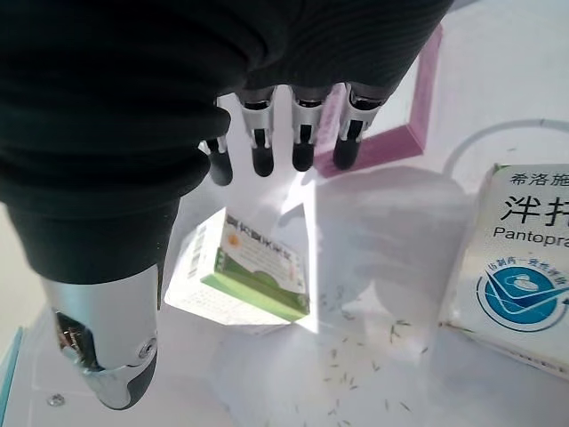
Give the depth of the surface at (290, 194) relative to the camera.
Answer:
208 mm
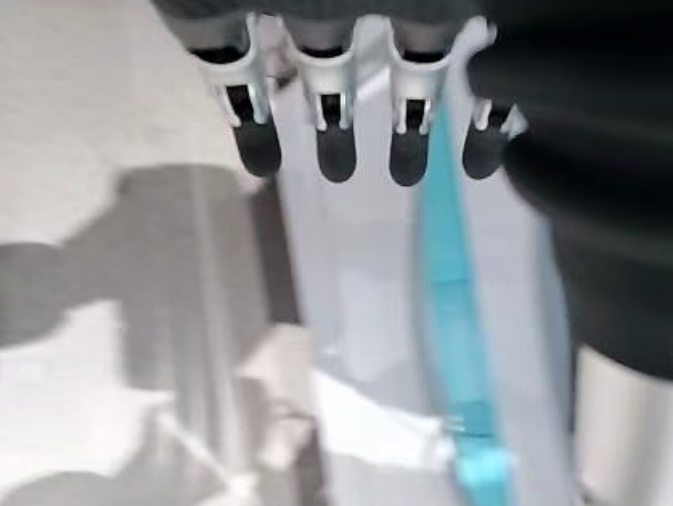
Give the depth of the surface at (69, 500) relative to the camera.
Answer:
509 mm
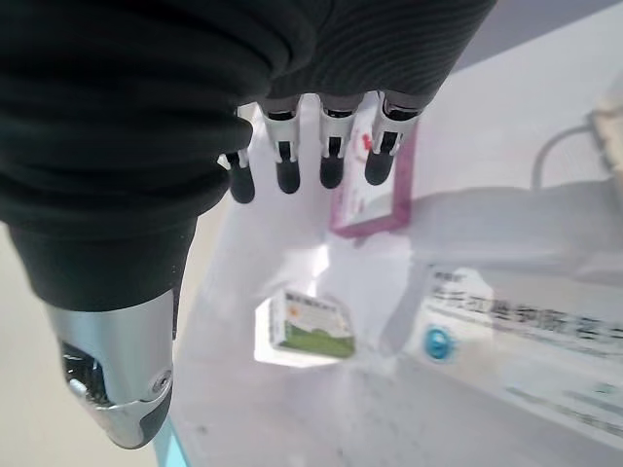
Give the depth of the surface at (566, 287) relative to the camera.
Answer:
133 mm
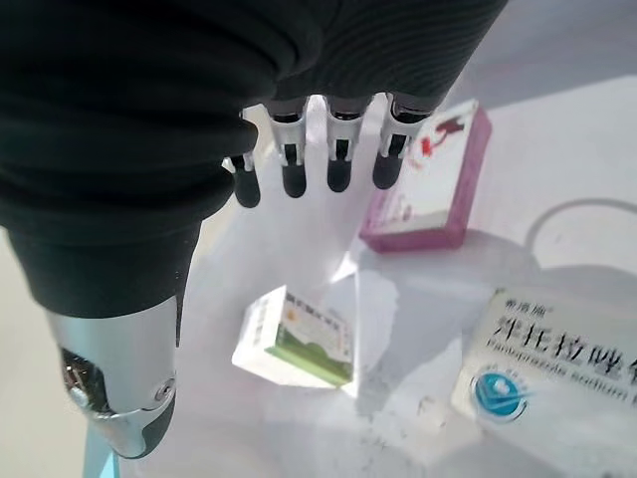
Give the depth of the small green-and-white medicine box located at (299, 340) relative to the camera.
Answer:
177 mm
